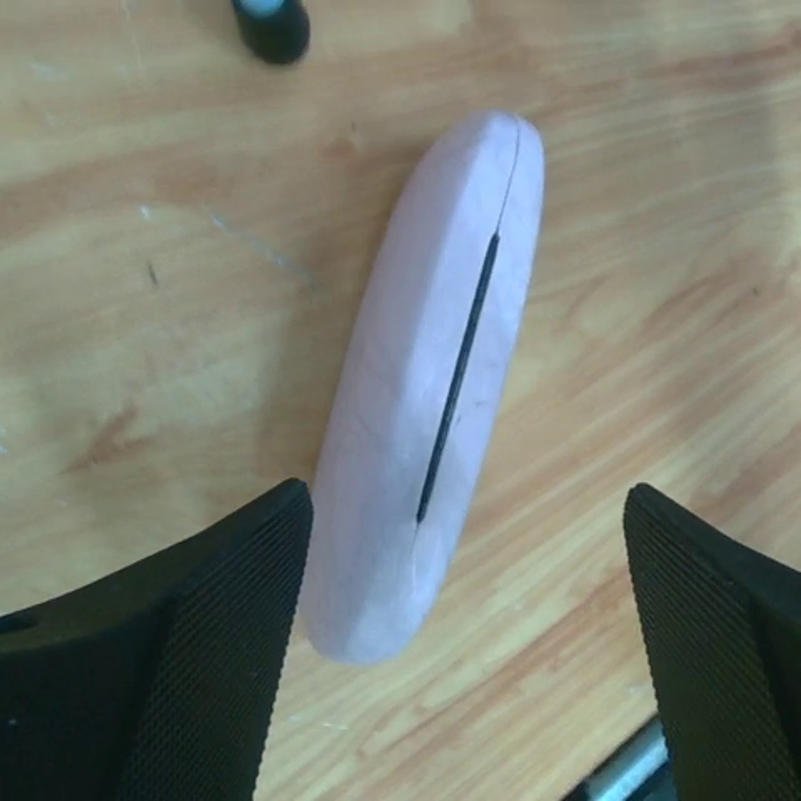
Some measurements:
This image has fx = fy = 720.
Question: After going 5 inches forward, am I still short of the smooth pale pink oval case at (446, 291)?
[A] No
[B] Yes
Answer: [A]

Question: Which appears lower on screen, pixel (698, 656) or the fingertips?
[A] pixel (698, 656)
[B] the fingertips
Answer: [A]

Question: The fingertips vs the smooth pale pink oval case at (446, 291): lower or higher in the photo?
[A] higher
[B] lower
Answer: [B]

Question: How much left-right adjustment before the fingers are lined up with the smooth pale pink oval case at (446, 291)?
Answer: Left by 0.2 inches

